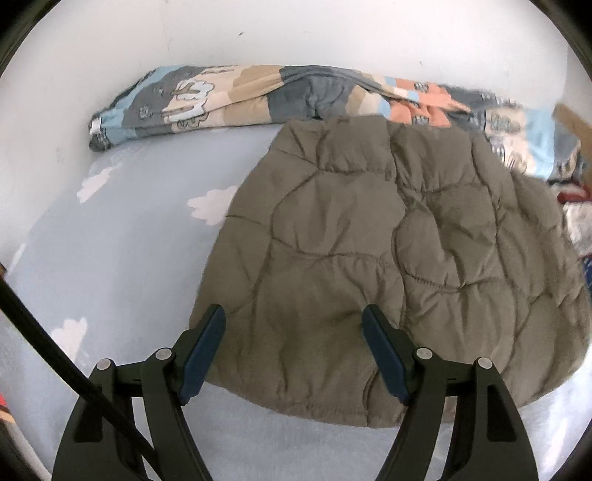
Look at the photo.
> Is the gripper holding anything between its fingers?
No, the gripper's fingers are open and not holding anything.
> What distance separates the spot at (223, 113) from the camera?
452 millimeters
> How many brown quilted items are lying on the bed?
One
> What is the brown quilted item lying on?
It is lying on a pale blue-grey sheet with white cloud shapes.
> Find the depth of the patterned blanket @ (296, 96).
430 millimeters
